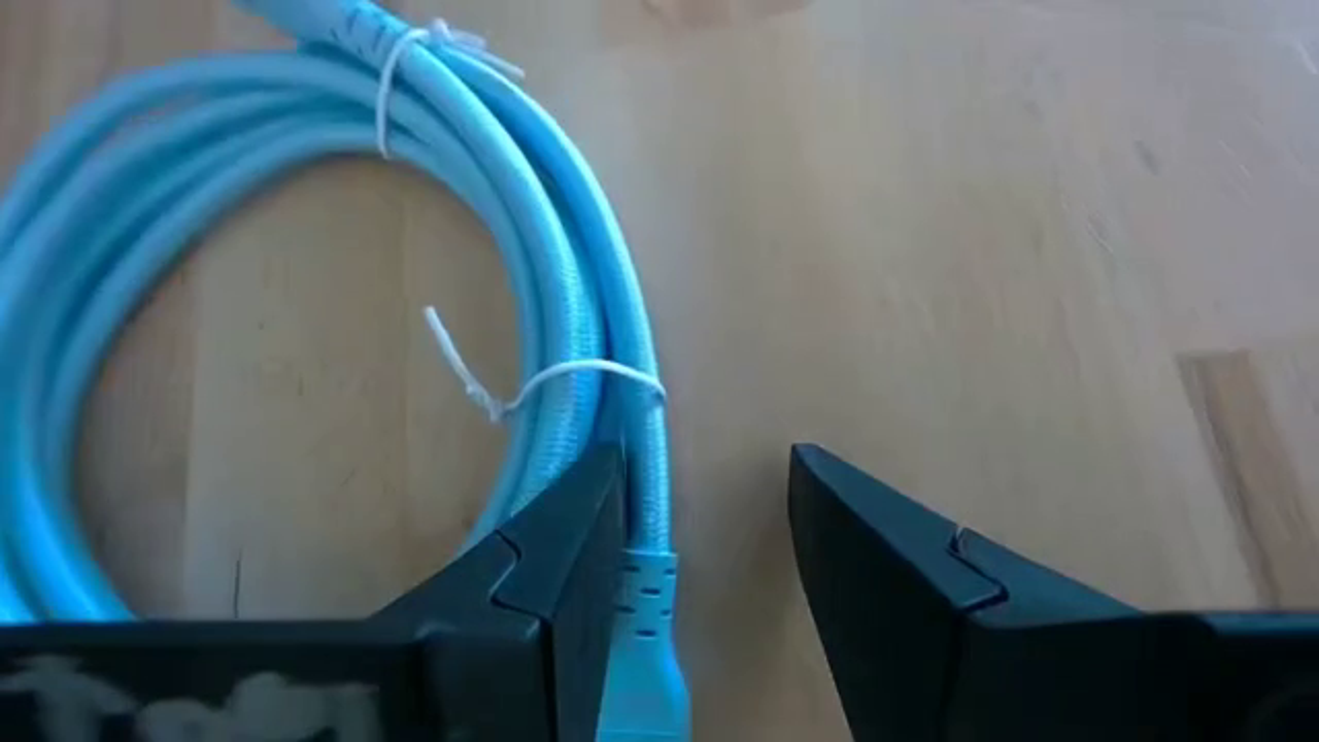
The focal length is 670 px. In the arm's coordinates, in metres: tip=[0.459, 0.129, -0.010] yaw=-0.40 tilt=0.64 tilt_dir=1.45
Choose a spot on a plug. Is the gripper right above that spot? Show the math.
Plug: pixel (644, 644)
Going straight down, the gripper lands at: (722, 483)
Offset right in the picture ~ -0.010 m
Offset up in the picture ~ -0.023 m
Picture right, in the arm's axes = (cos(yaw), sin(yaw)) = (cos(-0.40), sin(-0.40)) = (0.921, -0.389)
Picture up, in the arm's axes = (-sin(yaw), cos(yaw)) = (0.389, 0.921)
Move = offset right * picture right + offset up * picture up = -0.010 * (0.921, -0.389) + (-0.023) * (0.389, 0.921) = (-0.018, -0.017) m
Target = tip + move = (0.459, 0.129) + (-0.018, -0.017) = (0.441, 0.112) m
Distance to move = sqrt((-0.018)**2 + (-0.017)**2) = 0.025 m
Lined up (within 0.02 m)? 0.025 >= 0.02, so no
